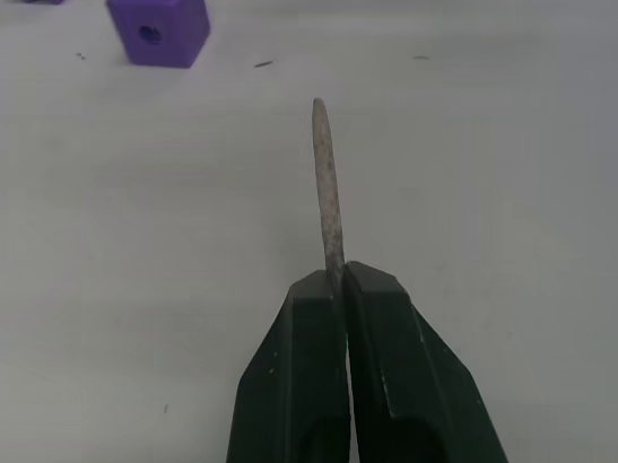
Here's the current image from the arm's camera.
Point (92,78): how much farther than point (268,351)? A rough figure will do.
12 cm
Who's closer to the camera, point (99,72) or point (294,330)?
point (294,330)
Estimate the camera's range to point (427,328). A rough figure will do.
7 cm
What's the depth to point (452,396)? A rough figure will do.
6 cm
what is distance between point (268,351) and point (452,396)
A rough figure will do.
3 cm
